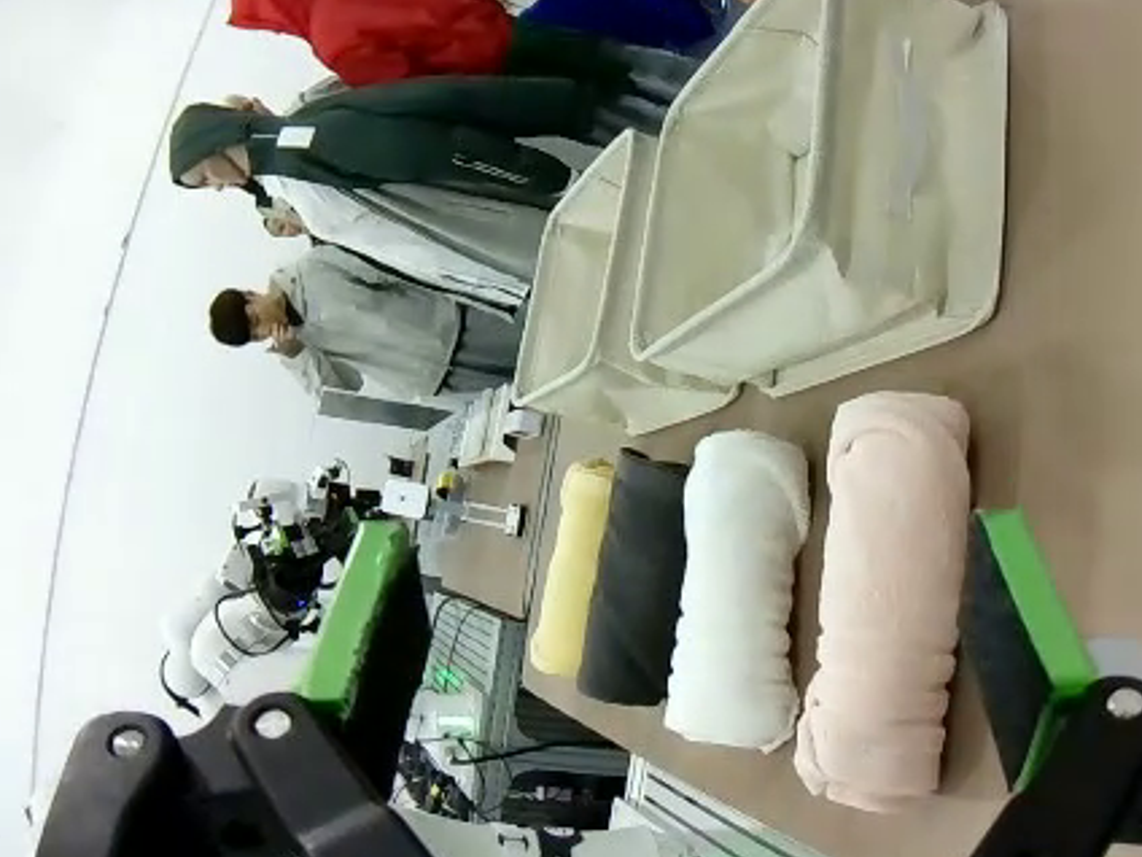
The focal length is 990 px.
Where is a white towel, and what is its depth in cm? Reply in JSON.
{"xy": [739, 594], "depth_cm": 60.8}
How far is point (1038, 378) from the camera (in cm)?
49.2
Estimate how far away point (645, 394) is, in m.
0.86
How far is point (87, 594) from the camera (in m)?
3.51
